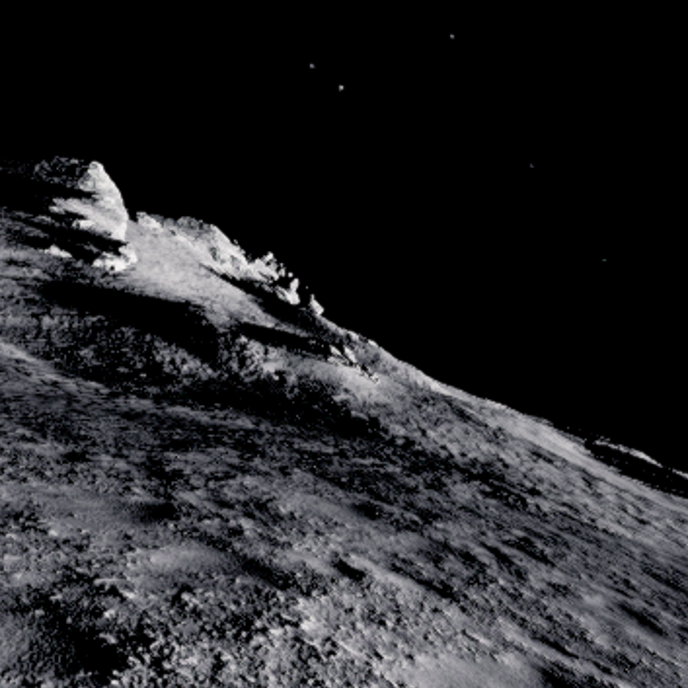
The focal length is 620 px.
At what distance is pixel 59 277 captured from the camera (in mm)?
49482

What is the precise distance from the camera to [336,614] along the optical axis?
176 inches

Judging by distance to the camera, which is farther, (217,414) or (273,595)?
(217,414)

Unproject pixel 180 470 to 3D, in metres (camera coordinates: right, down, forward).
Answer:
(-2.23, 1.81, 9.46)

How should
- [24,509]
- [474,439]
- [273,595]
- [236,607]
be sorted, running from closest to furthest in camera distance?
[236,607], [273,595], [24,509], [474,439]

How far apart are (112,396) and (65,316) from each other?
19264 mm

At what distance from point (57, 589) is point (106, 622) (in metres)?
0.52

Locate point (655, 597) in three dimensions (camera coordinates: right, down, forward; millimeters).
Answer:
(4860, 3945, 9115)

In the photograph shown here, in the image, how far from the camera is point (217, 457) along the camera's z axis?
38.0 feet

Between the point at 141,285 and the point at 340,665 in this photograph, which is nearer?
the point at 340,665

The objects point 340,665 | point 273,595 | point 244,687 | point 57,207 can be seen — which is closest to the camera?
point 244,687

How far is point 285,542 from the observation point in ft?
21.5

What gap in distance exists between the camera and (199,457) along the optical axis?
36.5 feet

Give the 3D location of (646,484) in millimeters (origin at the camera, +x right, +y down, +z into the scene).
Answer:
(28258, 13163, 54568)

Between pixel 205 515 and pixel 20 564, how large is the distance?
2938 millimetres

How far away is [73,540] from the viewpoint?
489cm

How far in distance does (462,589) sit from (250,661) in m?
3.97

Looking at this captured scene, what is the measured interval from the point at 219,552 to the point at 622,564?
8.97 metres

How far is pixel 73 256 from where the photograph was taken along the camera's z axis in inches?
2261

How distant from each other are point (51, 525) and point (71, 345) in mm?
28080

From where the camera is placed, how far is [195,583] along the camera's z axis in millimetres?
4446

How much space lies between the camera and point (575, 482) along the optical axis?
97.4ft

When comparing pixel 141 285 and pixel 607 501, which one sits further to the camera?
pixel 141 285
